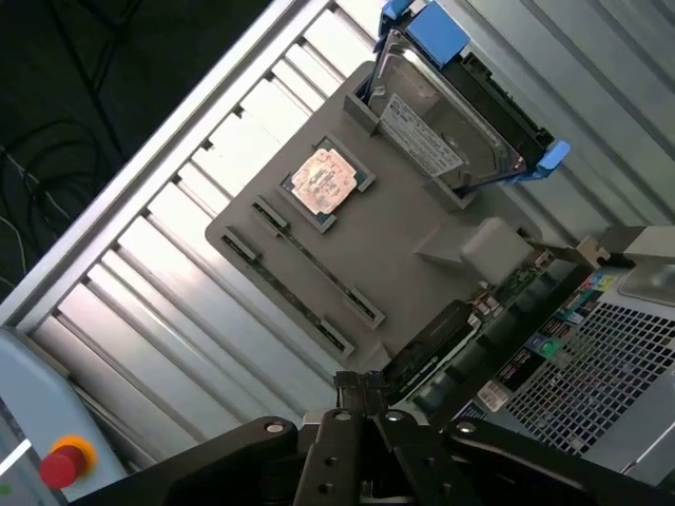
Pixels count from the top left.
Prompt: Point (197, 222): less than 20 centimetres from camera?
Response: No.

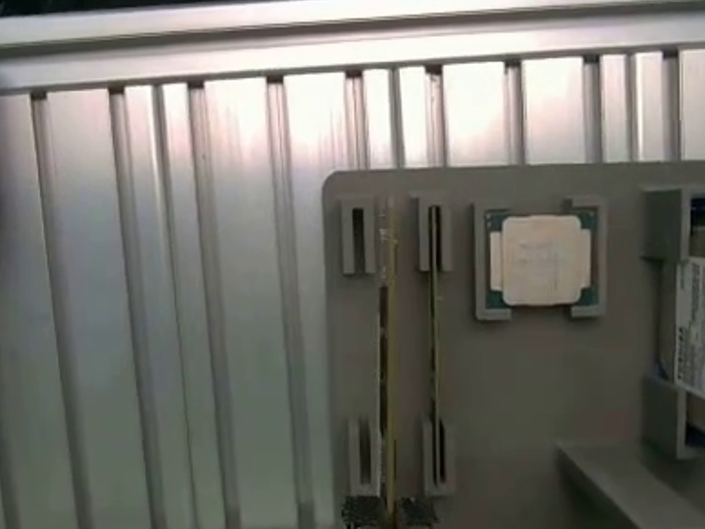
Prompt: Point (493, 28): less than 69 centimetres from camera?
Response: Yes.

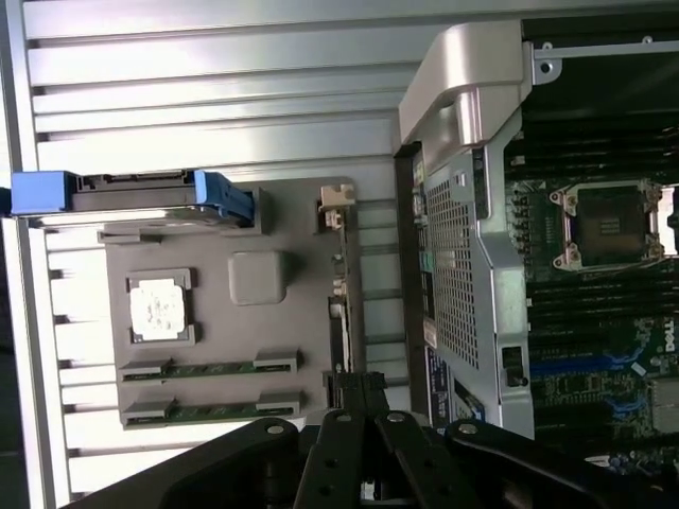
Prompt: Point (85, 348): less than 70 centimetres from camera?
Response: Yes.

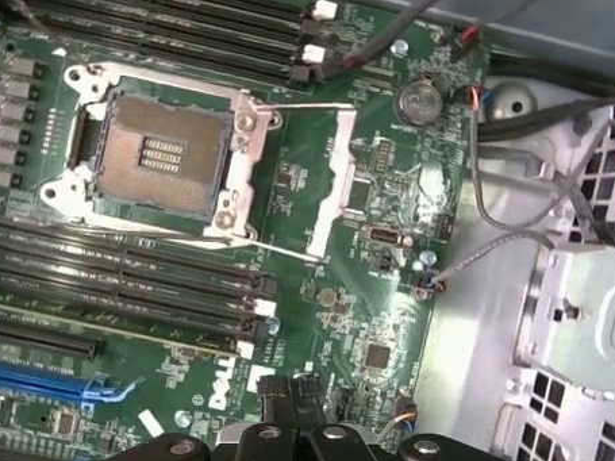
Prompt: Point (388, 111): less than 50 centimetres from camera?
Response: Yes.

